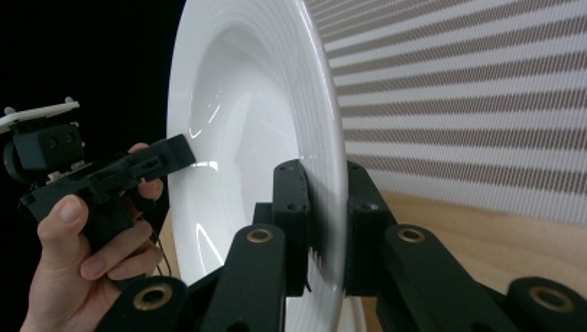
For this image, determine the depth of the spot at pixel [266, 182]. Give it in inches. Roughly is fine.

The camera is 7 inches from the spot at pixel [266, 182].

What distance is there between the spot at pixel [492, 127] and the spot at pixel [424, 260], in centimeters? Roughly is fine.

About 17 centimeters apart.

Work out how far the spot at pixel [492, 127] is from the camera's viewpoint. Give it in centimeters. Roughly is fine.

Somewhere near 19 centimeters.

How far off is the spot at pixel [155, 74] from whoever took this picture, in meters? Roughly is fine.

It's 1.06 meters away.

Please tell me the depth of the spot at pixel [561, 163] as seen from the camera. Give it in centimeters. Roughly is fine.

It's about 16 centimeters away.

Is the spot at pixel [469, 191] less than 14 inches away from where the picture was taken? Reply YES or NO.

YES

